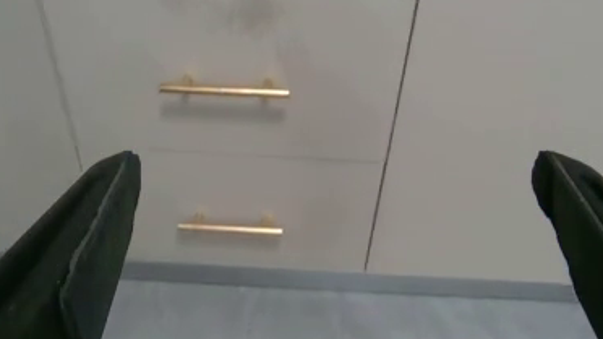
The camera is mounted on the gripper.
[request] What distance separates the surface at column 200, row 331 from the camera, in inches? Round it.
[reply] 34 inches, roughly.
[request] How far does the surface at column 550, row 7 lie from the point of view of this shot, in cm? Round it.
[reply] Looks like 59 centimetres.
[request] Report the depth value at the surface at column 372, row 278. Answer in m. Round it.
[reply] About 0.95 metres from the camera.
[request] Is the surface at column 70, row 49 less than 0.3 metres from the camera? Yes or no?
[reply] no
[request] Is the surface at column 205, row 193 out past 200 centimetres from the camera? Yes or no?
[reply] no
